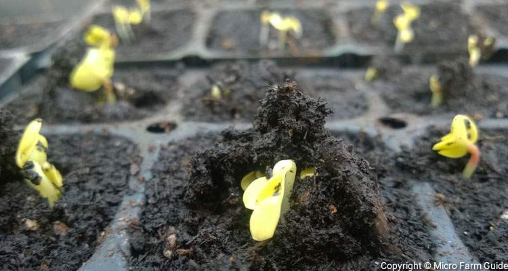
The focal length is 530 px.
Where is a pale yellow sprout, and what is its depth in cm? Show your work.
Position in the image: (38, 163)
Edge pixels: (26, 126), (52, 206)
Span in the image = sqrt((52 - 26)^2 + (206 - 126)^2) = 84 px
True span ≈ 1.3 cm
Distance from the camera = focal length * true span / span in the image = 530 * 1.3 / 84 = 8.2 cm
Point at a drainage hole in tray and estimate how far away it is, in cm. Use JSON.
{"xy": [162, 127], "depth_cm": 10.8}
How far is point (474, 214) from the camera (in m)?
0.085
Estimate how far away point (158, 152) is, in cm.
9.9
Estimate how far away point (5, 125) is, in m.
0.087
